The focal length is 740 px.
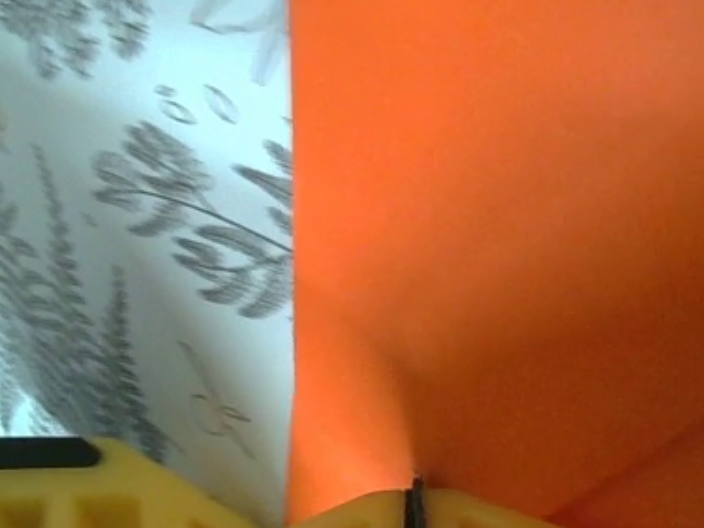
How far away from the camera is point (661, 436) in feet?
0.23

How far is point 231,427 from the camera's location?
0.415ft

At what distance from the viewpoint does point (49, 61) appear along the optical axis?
0.12 meters

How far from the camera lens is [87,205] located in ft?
0.44

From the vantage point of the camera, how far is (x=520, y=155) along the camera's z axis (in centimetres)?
6.9

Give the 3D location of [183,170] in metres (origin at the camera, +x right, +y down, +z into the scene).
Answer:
(-0.025, -0.014, 0.110)

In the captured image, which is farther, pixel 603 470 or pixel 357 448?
pixel 357 448

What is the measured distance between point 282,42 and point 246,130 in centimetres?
1.4

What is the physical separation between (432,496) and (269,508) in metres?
0.05

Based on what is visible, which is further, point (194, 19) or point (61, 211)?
point (61, 211)

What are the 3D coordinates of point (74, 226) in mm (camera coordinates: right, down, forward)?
(-51, -7, 140)

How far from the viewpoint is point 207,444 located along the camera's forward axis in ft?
0.44

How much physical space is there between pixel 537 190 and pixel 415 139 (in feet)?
0.05

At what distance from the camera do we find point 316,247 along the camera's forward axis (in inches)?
3.72

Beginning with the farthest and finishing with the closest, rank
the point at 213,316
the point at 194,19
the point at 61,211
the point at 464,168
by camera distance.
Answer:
the point at 61,211 → the point at 213,316 → the point at 194,19 → the point at 464,168

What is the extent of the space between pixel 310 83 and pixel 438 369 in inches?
1.43

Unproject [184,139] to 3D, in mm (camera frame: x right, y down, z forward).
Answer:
(-24, -18, 107)

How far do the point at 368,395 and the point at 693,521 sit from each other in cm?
4.2

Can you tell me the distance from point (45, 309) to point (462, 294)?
4.51 inches

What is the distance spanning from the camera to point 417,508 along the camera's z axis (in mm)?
83

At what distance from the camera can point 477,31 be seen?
6.7 centimetres

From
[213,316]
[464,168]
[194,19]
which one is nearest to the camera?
[464,168]
